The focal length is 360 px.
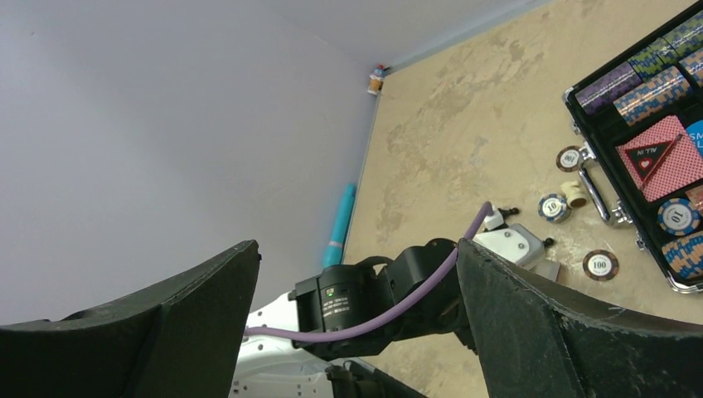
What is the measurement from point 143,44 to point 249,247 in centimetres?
77.0

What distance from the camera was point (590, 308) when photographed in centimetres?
8.1

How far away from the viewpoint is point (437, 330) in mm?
361

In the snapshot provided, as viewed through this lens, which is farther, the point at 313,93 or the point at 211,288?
the point at 313,93

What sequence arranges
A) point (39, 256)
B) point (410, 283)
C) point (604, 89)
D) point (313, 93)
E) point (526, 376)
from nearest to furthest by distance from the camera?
1. point (526, 376)
2. point (410, 283)
3. point (604, 89)
4. point (39, 256)
5. point (313, 93)

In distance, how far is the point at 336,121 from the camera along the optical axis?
3.177 ft

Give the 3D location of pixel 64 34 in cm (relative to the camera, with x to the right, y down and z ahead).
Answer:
(-53.1, -30.6, 64.2)

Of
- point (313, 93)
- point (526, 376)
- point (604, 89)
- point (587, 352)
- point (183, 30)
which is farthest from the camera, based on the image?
point (313, 93)

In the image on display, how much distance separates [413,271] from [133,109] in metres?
0.68

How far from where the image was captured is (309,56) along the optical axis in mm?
925

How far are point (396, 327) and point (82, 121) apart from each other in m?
0.69

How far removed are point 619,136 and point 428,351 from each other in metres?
0.44

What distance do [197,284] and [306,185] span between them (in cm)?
82.4

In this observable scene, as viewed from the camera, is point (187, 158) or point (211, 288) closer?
point (211, 288)

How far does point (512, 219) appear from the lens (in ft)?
1.86

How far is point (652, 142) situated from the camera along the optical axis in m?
0.42

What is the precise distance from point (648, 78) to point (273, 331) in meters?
0.52

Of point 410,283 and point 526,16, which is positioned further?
point 526,16

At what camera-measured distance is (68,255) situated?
64.1 centimetres

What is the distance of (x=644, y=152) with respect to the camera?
0.43 metres

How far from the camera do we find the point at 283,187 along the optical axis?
882 mm

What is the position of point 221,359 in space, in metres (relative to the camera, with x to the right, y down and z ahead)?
(-0.043, 0.049, 0.112)

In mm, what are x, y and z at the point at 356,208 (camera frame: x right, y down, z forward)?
(-3, 12, 923)
